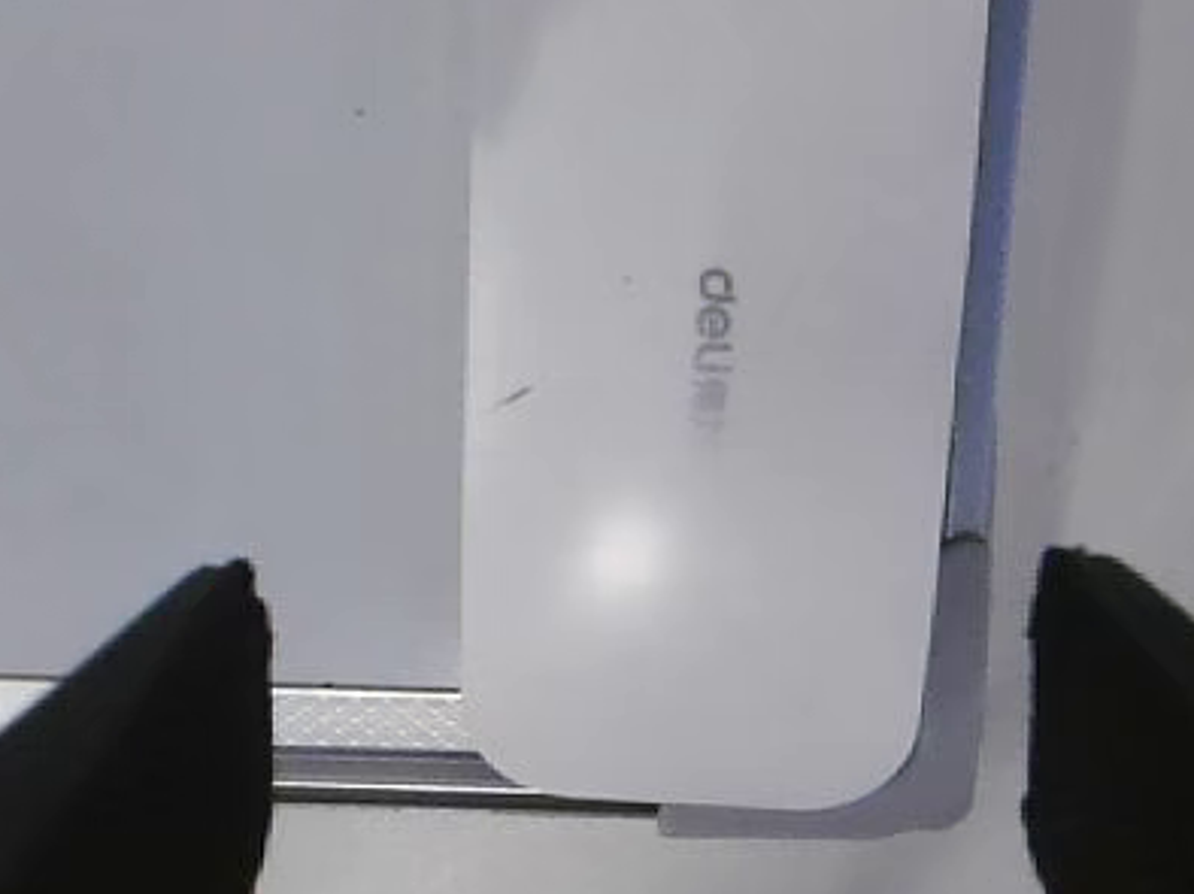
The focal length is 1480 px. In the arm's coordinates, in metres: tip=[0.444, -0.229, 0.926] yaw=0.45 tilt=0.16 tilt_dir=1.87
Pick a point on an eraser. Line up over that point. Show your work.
Eraser: pixel (719, 292)
Spot straight below the gripper: (622, 411)
Offset right in the image ≈ 0.011 m
Offset up in the image ≈ 0.014 m
Image right, in the arm's axes = (cos(yaw), sin(yaw)) = (cos(0.45), sin(0.45)) = (0.900, 0.435)
Image up, in the arm's axes = (-sin(yaw), cos(yaw)) = (-0.435, 0.900)
Move = offset right × image right + offset up × image up = 0.011 × (0.900, 0.435) + 0.014 × (-0.435, 0.900) = (0.004, 0.017) m
Goal = tip + move = (0.444, -0.229) + (0.004, 0.017) = (0.448, -0.212) m
Distance to move = √(0.004² + 0.017²) = 0.017 m
Lined up before moving (within 0.02 m)? 0.017 < 0.02, so yes
